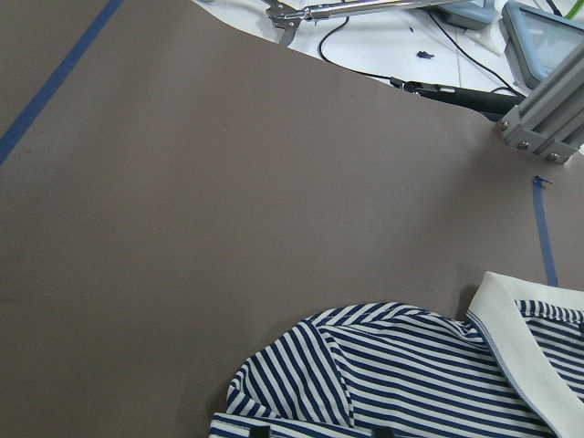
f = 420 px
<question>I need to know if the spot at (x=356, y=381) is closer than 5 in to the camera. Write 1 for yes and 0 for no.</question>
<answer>0</answer>
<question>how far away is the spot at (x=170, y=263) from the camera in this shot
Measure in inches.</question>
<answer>10.0</answer>
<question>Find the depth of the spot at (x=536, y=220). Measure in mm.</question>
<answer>366</answer>
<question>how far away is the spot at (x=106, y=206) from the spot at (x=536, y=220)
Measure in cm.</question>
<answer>34.1</answer>
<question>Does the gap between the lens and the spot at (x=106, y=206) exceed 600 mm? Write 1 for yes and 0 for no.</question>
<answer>0</answer>
